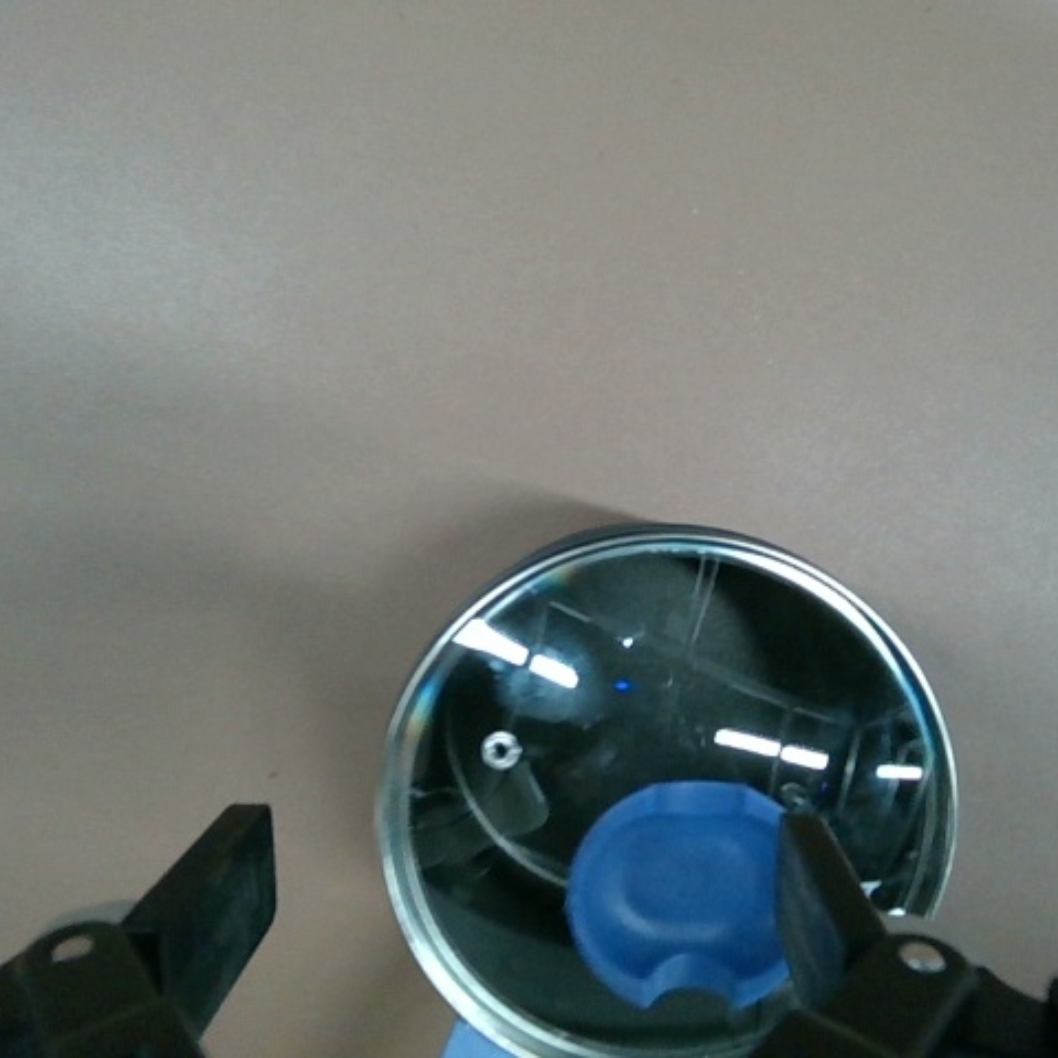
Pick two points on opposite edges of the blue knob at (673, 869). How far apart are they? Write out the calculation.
Real size: about 4.8 cm
Edges: (670, 783), (678, 988)
Apparent size = sqrt((678 - 670)^2 + (988 - 783)^2) = 205 px
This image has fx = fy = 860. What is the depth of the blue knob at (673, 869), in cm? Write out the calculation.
Distance = focal length * real size / apparent size = 860 * 4.8 / 205 = 20.1 cm
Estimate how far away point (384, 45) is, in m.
0.311
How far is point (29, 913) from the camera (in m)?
0.338
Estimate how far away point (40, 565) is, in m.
0.326
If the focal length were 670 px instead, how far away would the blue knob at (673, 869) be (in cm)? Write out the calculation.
Distance = focal length * real size / apparent size = 670 * 4.8 / 205 = 15.7 cm
